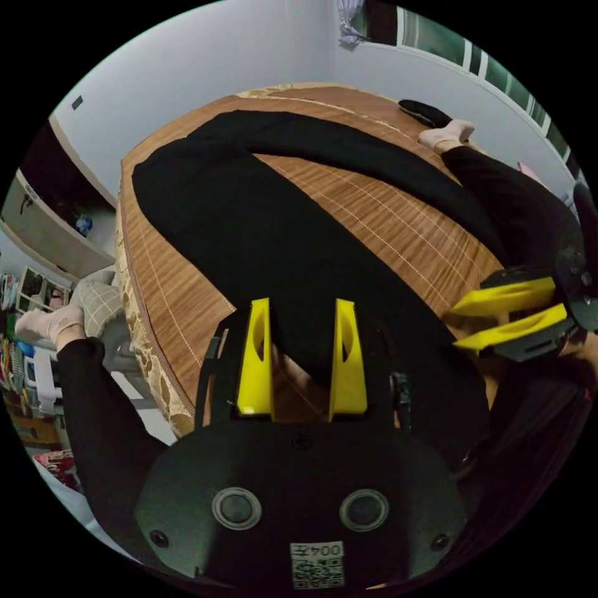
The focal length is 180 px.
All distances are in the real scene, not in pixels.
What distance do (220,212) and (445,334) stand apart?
1.232 feet

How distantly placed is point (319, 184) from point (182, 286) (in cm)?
27.8

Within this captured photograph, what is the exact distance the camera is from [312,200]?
0.831ft

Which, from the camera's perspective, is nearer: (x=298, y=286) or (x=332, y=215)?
(x=298, y=286)

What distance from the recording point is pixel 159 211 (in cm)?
25.6

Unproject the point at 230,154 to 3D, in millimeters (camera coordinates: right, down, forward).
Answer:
(-158, -333, 286)

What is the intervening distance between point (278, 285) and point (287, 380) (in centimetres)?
10.9

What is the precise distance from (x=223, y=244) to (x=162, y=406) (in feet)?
0.815

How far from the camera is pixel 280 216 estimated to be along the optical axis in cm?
23.6

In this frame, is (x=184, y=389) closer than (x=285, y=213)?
Yes

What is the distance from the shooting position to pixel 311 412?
0.554ft

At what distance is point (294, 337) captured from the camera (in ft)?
0.619

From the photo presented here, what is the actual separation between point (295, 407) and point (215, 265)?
203 mm

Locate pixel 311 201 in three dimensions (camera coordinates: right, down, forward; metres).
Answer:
(0.016, -0.163, 0.252)

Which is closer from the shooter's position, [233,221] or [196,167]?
[233,221]

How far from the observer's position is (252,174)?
26.8cm

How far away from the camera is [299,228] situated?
230 millimetres

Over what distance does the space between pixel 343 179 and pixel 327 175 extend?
3.0 cm

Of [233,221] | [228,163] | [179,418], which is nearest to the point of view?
[179,418]

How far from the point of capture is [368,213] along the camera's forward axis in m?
0.248

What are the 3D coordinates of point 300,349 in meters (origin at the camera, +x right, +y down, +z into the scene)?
(-0.002, 0.049, 0.185)

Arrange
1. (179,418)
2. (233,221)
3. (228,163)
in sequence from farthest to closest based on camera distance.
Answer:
(228,163) → (233,221) → (179,418)

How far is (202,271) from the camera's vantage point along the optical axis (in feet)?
0.715
